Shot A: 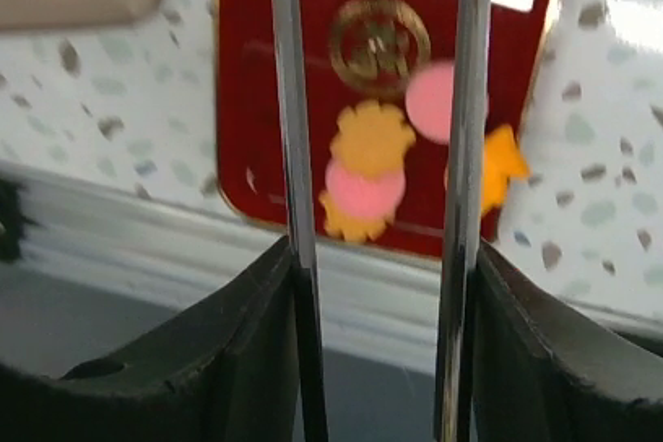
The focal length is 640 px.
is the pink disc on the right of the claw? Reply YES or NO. NO.
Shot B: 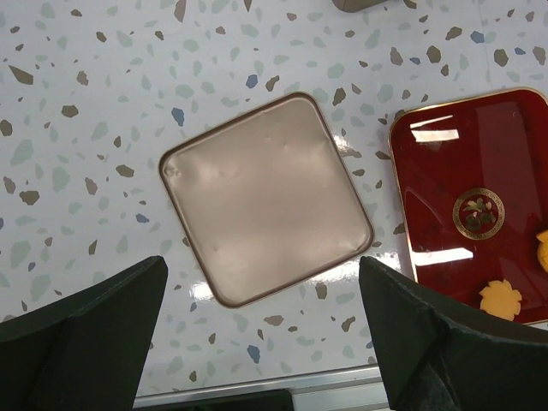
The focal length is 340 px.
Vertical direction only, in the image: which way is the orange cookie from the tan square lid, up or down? Down.
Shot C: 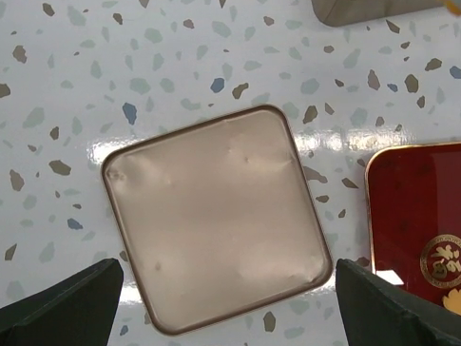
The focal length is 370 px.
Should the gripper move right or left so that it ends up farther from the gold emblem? Left.
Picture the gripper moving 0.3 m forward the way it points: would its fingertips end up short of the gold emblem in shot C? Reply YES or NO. NO.
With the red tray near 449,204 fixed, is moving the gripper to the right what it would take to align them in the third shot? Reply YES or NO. YES.
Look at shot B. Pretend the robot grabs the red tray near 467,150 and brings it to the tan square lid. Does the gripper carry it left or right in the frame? Left.
